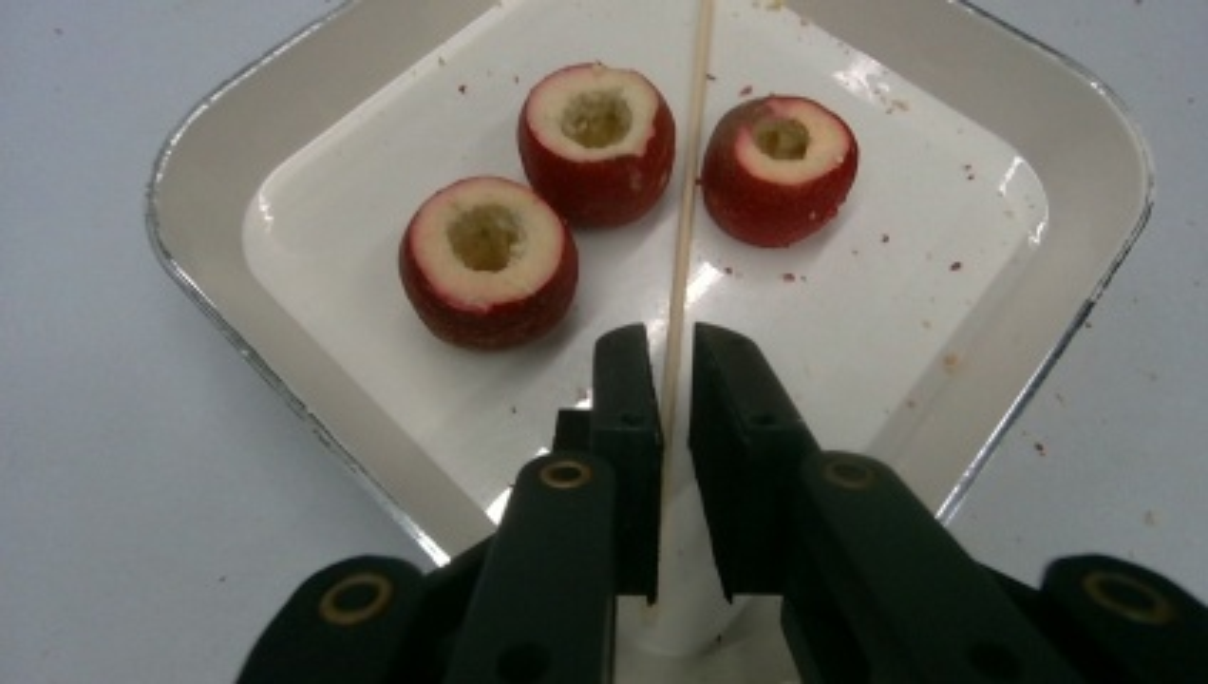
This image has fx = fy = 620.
1. Please work out how wide the fruit slice seen at (488, 255) is. (Unit: cm)
About 3 centimeters
2. Tell me how far it is between the white tray seen at (913, 314) and the fruit slice seen at (488, 255). (Unit: cm)
About 8 centimeters
